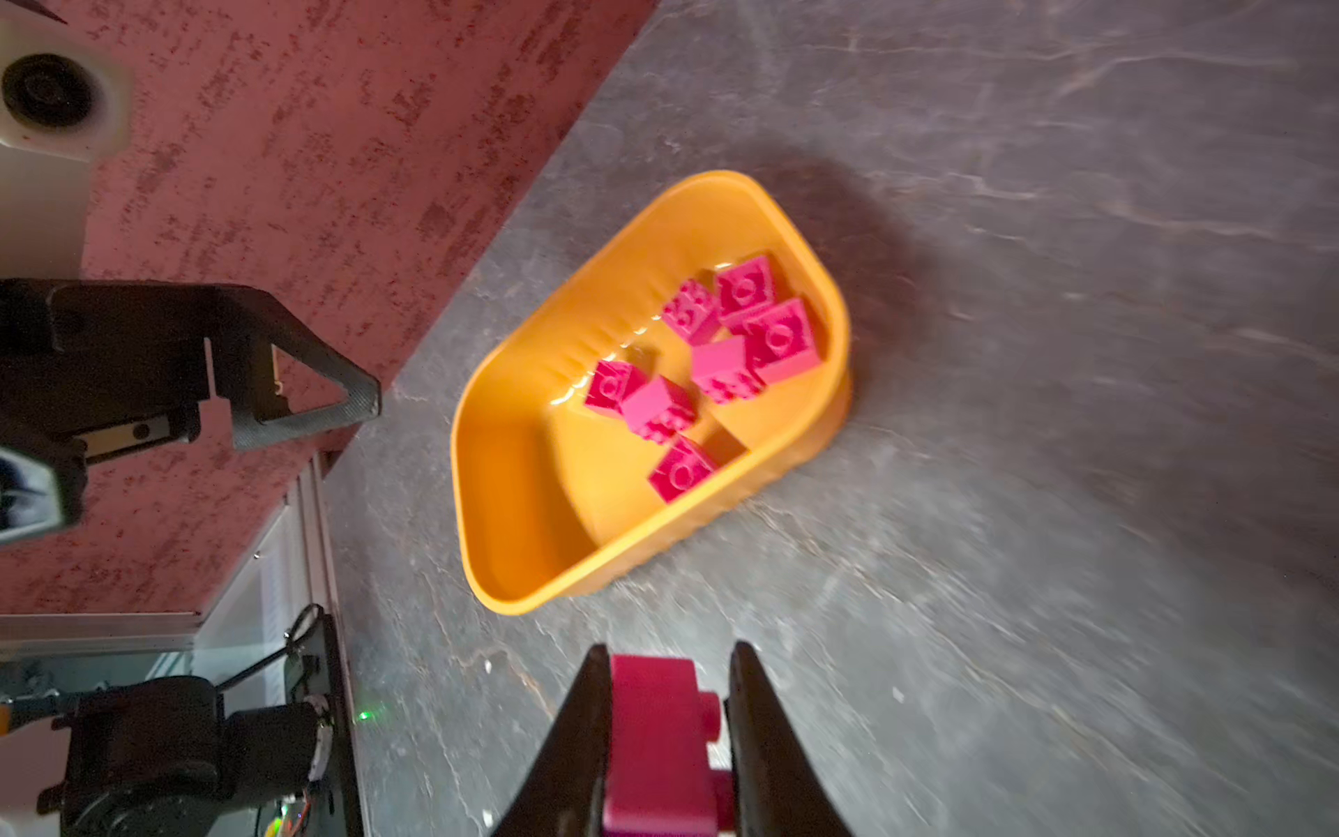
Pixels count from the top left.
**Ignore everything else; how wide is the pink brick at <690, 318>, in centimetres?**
3.5 cm wide.

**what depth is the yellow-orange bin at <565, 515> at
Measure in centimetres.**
I'd say 32.3 cm.

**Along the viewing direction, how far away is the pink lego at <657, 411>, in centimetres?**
Somewhere near 26.6 cm.

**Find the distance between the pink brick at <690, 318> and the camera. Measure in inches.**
Around 11.3 in.

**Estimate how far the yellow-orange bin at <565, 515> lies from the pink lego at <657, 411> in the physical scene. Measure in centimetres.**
About 10.9 cm, straight-line.

